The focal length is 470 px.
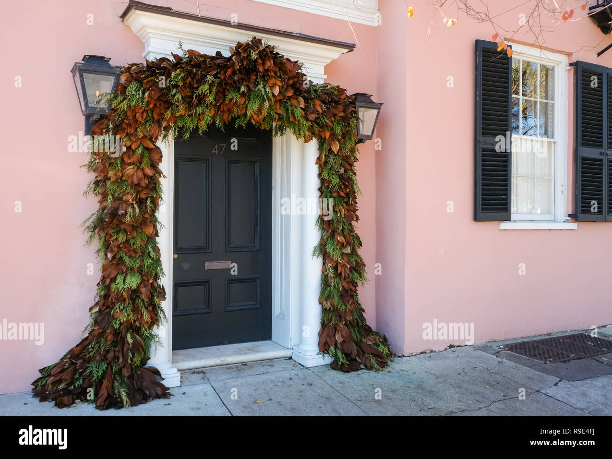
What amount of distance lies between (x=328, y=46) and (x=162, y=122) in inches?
70.7

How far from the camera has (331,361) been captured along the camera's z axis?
4.58 meters

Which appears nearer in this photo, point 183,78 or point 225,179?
point 183,78

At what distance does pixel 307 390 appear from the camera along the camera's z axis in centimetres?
394

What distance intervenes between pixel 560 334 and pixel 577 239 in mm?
1239

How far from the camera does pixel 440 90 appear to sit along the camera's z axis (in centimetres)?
508

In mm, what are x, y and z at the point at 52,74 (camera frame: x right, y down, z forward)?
(-2024, -1240, 3765)

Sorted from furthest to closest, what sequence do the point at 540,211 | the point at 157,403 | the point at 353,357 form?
the point at 540,211 > the point at 353,357 > the point at 157,403

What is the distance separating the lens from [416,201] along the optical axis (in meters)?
4.93

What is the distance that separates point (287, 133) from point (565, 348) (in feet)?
12.7

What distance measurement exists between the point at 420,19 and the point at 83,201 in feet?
12.4

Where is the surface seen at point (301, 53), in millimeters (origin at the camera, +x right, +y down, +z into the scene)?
(-41, -1675, 4473)

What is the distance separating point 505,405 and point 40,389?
11.9ft

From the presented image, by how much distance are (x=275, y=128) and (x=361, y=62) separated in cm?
145

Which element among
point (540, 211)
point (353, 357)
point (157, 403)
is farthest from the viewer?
point (540, 211)

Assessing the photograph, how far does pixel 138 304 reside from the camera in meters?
3.68

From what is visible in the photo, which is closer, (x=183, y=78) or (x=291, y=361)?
(x=183, y=78)

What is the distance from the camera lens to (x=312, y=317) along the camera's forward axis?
461cm

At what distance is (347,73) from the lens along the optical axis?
5.09 meters

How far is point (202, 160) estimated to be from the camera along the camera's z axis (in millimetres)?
4611

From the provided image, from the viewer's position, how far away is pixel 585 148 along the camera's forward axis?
599 centimetres

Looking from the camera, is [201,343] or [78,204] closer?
[78,204]

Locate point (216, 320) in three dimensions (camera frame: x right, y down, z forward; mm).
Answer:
(-903, 915, 4740)
